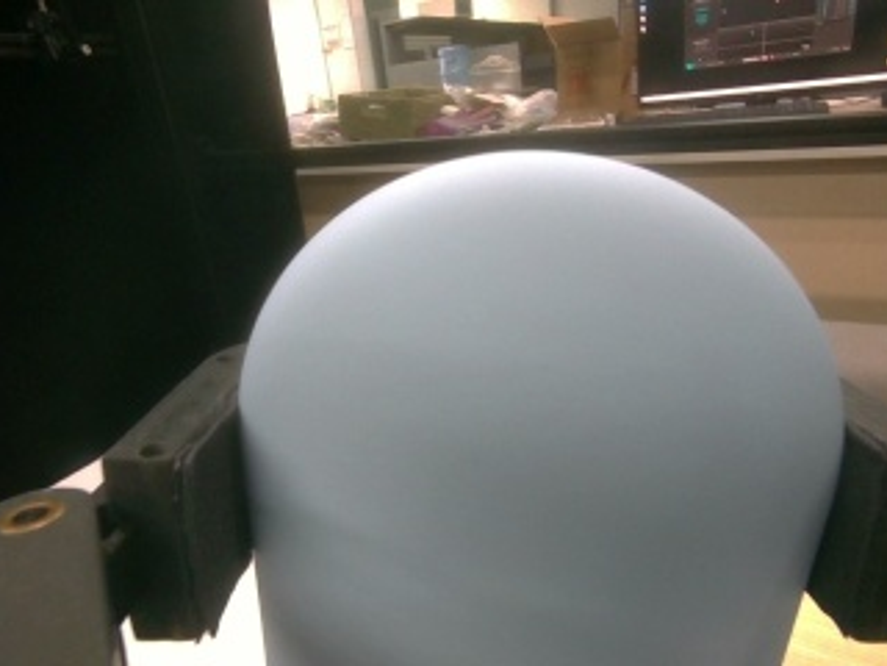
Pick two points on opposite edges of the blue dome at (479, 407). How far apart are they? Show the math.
Real size ~ 7.5 cm
Edge pixels: (239, 407), (841, 407)
Apparent size = 841 - 239 = 602 px
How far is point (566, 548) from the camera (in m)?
0.07
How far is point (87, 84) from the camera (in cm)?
115.8
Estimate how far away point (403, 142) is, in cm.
122.8
